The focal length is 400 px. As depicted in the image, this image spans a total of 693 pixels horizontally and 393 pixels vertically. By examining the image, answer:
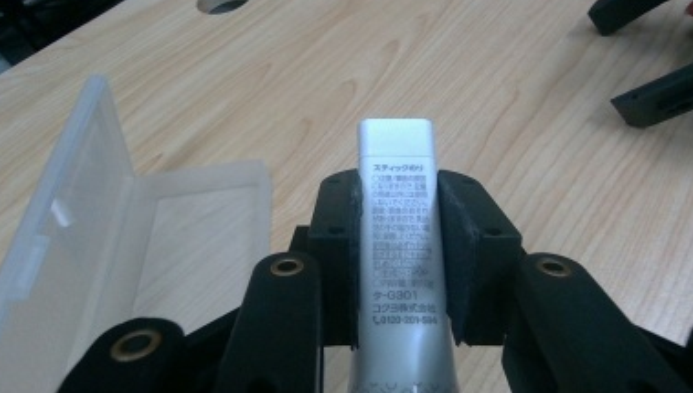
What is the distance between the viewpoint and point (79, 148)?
14.4 centimetres

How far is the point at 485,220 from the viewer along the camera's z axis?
0.078 metres

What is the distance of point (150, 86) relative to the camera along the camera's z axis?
0.292m

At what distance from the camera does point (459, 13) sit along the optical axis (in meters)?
0.289

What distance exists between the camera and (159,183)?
23.2cm

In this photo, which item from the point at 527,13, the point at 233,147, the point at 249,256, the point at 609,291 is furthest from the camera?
the point at 527,13

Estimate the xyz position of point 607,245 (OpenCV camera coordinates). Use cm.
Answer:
(12.2, 2.3, 17.9)

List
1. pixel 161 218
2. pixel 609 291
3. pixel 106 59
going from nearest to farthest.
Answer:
1. pixel 609 291
2. pixel 161 218
3. pixel 106 59

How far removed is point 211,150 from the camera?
0.248m

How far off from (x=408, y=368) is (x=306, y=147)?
174mm

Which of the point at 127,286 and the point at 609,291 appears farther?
the point at 127,286

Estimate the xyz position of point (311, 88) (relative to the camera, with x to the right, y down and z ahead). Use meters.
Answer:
(-0.023, -0.072, 0.265)

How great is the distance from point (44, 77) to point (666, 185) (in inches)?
16.74

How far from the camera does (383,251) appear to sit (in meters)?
0.092

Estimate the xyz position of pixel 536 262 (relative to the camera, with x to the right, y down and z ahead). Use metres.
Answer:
(0.035, 0.012, 0.072)

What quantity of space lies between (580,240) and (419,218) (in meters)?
0.129

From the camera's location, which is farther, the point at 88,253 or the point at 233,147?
the point at 233,147

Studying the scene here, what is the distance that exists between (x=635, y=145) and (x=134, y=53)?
0.353m

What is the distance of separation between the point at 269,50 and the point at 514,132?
184mm

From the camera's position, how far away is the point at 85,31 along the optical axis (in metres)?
0.346

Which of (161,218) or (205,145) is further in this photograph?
(205,145)

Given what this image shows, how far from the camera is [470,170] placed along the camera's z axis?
21.3 cm

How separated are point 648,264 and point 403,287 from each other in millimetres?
149
